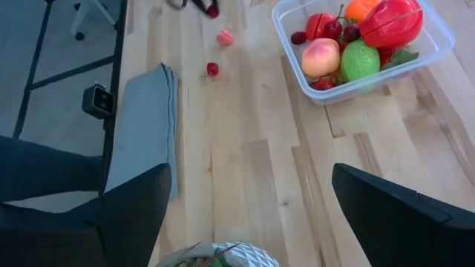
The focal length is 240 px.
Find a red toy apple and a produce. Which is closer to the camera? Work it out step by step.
Red toy apple: pixel (391, 25), depth ≈ 27.1 cm
Produce: pixel (320, 55), depth ≈ 32.3 cm
Compare the depths: 27.1 < 32.3
Answer: red toy apple
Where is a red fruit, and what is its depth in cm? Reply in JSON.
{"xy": [299, 36], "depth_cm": 37.5}
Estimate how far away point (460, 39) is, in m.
0.321
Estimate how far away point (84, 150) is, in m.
1.606
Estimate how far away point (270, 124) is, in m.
0.357
